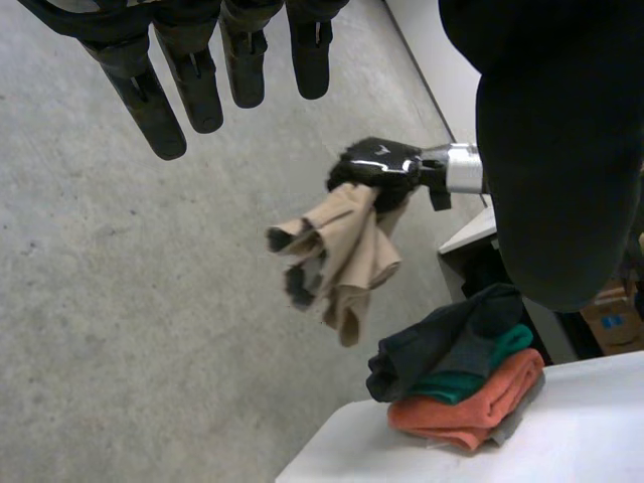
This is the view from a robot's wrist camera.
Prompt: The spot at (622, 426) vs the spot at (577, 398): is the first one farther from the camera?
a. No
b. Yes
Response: a

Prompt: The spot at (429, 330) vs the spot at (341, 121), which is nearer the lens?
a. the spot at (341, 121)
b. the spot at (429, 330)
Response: b

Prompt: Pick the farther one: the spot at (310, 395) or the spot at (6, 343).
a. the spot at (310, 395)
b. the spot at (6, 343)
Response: a

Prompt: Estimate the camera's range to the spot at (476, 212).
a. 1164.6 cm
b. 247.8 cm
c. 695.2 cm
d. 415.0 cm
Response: b

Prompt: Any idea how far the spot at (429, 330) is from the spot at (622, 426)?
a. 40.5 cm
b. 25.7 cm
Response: b

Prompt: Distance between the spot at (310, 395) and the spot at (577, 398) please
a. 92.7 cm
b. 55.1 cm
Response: b

